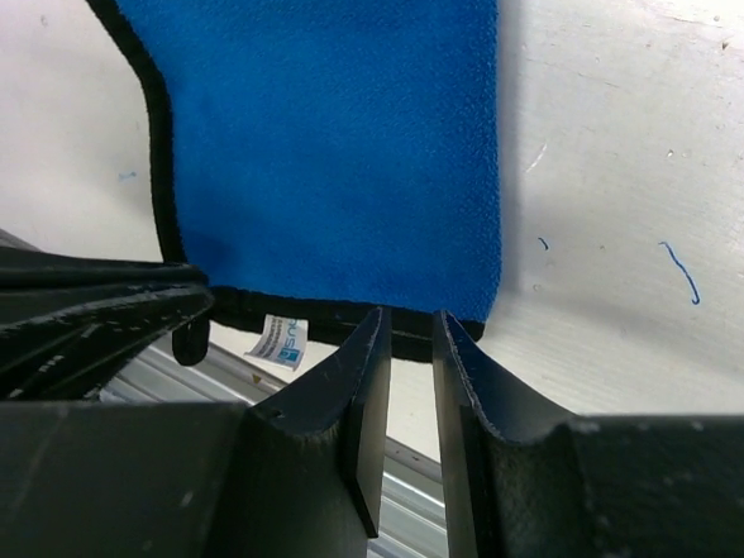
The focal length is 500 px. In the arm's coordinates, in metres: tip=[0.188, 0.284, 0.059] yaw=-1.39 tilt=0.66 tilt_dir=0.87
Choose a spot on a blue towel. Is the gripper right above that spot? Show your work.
Blue towel: pixel (319, 82)
Where the gripper would land: (455, 278)
Error right in the picture ≈ -0.047 m
Error up in the picture ≈ 0.066 m
Picture right, in the arm's axes = (cos(yaw), sin(yaw)) = (cos(-1.39), sin(-1.39)) = (0.180, -0.984)
Picture up, in the arm's axes = (-sin(yaw), cos(yaw)) = (0.984, 0.180)
Move = error right × picture right + error up × picture up = -0.047 × (0.180, -0.984) + 0.066 × (0.984, 0.180) = (0.056, 0.058) m
New position = tip + move = (0.188, 0.284) + (0.056, 0.058) = (0.244, 0.342) m
Length of the move = √(0.056² + 0.058²) = 0.081 m
Lined up (within 0.02 m)? 0.081 ≥ 0.02, so no
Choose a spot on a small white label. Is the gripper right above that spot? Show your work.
Small white label: pixel (282, 343)
Where the gripper would land: (455, 278)
Error right in the picture ≈ -0.069 m
Error up in the picture ≈ -0.036 m
Picture right, in the arm's axes = (cos(yaw), sin(yaw)) = (cos(-1.39), sin(-1.39)) = (0.180, -0.984)
Picture up, in the arm's axes = (-sin(yaw), cos(yaw)) = (0.984, 0.180)
Move = error right × picture right + error up × picture up = -0.069 × (0.180, -0.984) + (-0.036) × (0.984, 0.180) = (-0.048, 0.061) m
New position = tip + move = (0.188, 0.284) + (-0.048, 0.061) = (0.140, 0.345) m
Length of the move = √((-0.048)² + 0.061²) = 0.078 m
Lined up (within 0.02 m)? 0.078 ≥ 0.02, so no
